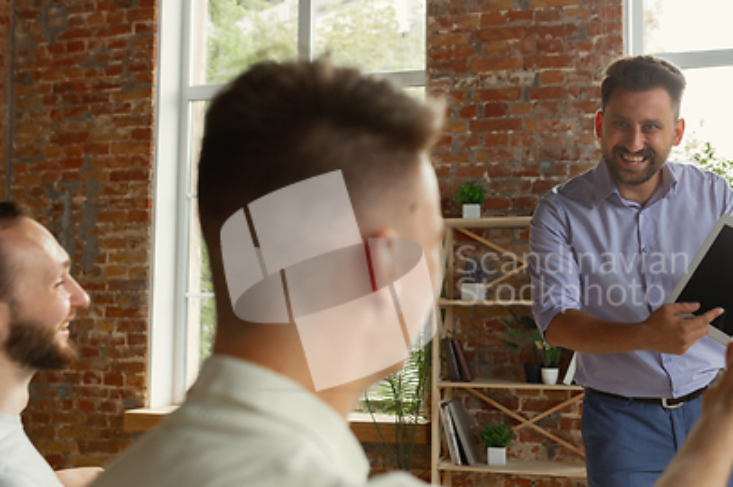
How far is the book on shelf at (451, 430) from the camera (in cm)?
336.9
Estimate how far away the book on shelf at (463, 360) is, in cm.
344.9
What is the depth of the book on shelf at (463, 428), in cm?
342.0
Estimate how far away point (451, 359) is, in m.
3.469
